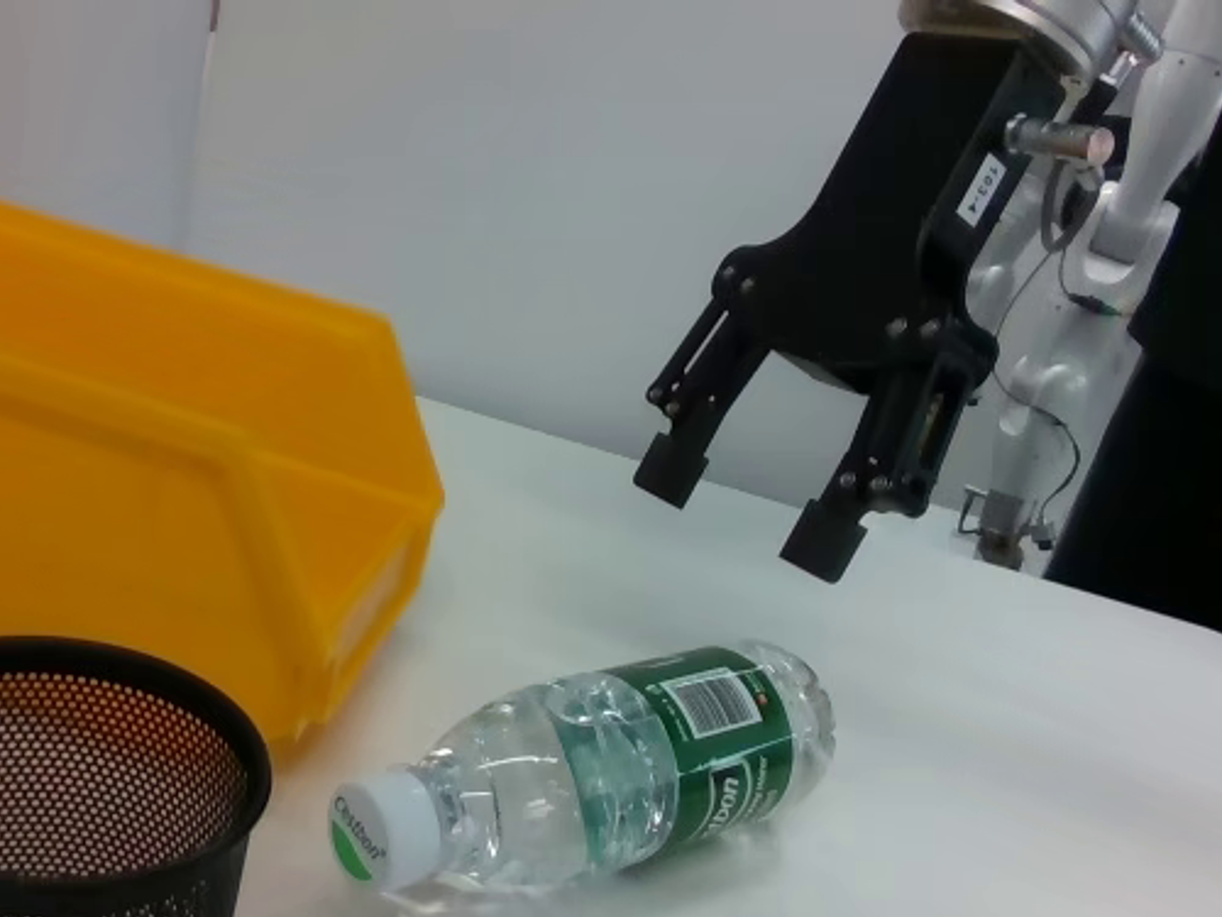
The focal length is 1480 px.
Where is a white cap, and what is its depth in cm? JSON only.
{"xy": [384, 830], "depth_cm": 38.9}
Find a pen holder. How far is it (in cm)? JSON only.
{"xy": [42, 805], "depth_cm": 32.5}
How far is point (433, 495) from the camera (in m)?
0.53
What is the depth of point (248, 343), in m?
0.52
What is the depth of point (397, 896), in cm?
42.7
